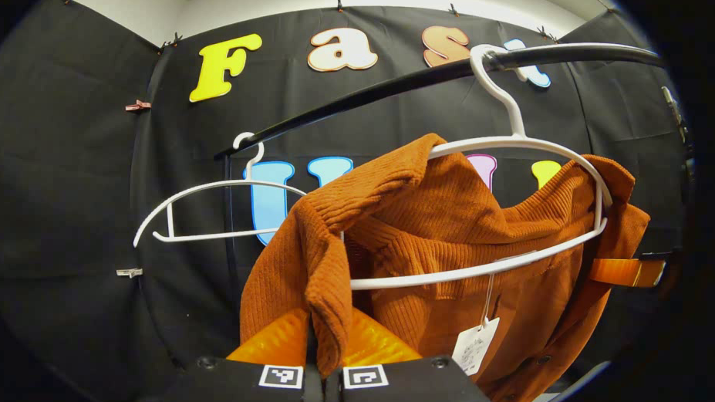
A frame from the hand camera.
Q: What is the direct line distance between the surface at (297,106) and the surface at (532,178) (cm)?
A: 82 centimetres
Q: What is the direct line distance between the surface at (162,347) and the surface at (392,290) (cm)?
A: 116 centimetres
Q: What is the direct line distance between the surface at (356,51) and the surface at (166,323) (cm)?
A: 141 centimetres
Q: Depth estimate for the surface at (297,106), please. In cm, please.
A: 71 centimetres
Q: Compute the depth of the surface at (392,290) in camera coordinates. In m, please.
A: 0.16 metres
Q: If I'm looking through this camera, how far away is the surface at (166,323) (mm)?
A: 661 millimetres
